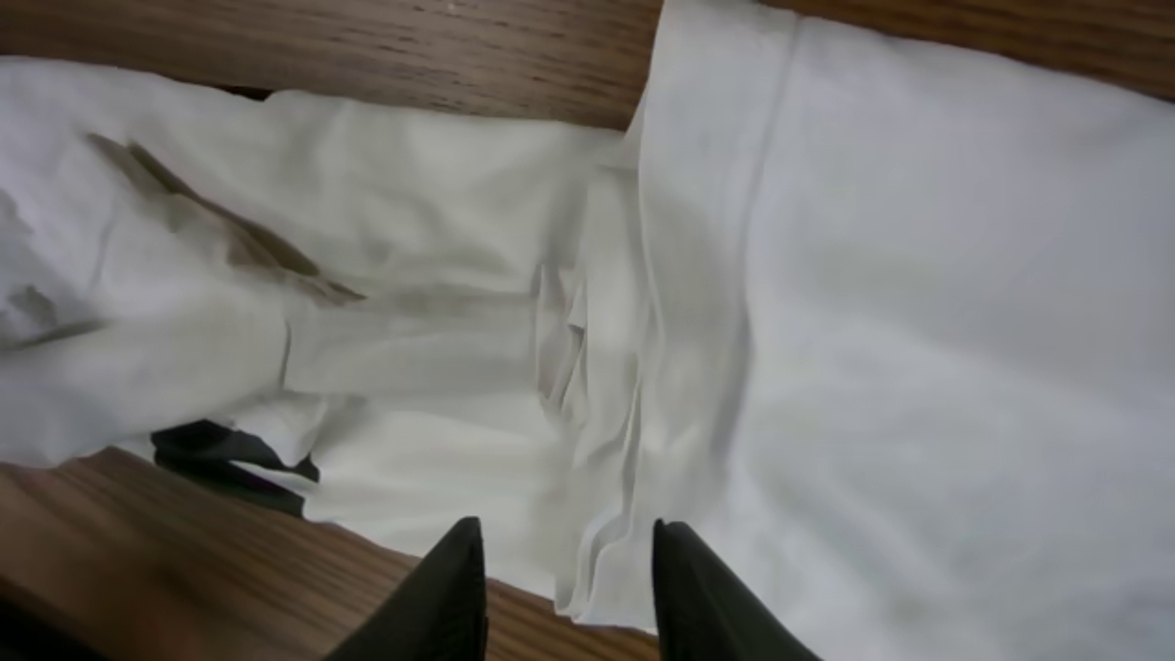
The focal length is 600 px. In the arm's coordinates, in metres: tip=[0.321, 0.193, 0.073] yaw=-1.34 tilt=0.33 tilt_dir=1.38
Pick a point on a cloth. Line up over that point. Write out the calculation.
Cloth: at (777, 320)
Going straight down, the gripper lands at: (663, 381)
Error right in the picture ≈ 0.028 m
Error up in the picture ≈ 0.018 m
Picture right, in the arm's axes = (cos(yaw), sin(yaw)) = (cos(-1.34), sin(-1.34)) = (0.229, -0.973)
Picture up, in the arm's axes = (-sin(yaw), cos(yaw)) = (0.973, 0.229)
Move = error right * picture right + error up * picture up = 0.028 * (0.229, -0.973) + 0.018 * (0.973, 0.229) = (0.024, -0.023) m
New position = tip + move = (0.321, 0.193) + (0.024, -0.023) = (0.345, 0.170) m
Length of the move = sqrt(0.024^2 + (-0.023)^2) = 0.033 m
Lined up before moving (within 0.02 m)? 0.033 >= 0.02, so no
